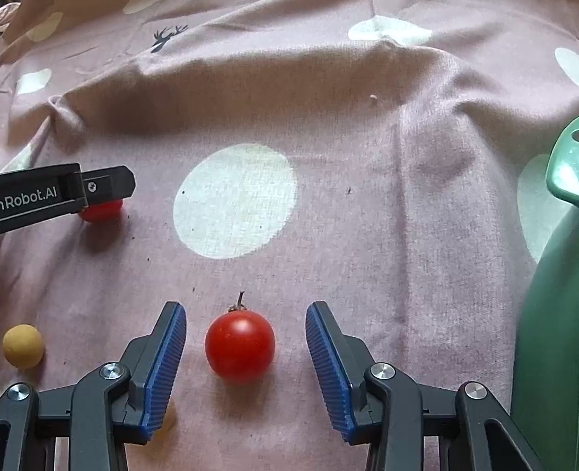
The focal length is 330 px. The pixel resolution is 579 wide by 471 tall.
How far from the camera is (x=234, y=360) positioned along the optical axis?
11.5cm

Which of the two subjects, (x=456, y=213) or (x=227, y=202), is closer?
(x=456, y=213)

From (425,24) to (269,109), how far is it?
168mm

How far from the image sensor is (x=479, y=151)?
126mm

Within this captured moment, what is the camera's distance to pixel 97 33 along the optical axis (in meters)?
0.294

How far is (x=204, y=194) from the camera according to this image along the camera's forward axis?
17.5 centimetres

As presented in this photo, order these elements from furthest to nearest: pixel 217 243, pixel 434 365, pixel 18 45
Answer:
pixel 18 45 → pixel 217 243 → pixel 434 365

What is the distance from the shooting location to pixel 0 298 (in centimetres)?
14.8

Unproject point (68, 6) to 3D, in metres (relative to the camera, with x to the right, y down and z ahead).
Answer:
(-0.333, -0.363, 0.329)

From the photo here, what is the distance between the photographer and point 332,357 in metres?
0.093

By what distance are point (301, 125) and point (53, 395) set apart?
17.2 cm

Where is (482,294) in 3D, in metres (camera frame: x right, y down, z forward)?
(0.071, 0.021, 0.104)

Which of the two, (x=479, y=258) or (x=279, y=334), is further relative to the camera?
(x=279, y=334)

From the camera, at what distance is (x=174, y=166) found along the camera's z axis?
0.186 meters

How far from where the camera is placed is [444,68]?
0.151m

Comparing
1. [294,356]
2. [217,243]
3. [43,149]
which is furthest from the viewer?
[43,149]

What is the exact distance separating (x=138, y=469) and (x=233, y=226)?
13.3 centimetres

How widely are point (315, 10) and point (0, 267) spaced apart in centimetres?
31.4

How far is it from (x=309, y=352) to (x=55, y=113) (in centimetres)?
24.0

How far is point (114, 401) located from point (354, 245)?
0.115m

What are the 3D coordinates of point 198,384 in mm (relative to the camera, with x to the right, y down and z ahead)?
(-39, 67, 131)

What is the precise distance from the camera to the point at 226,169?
7.08 inches

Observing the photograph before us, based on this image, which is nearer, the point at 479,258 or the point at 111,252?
the point at 479,258
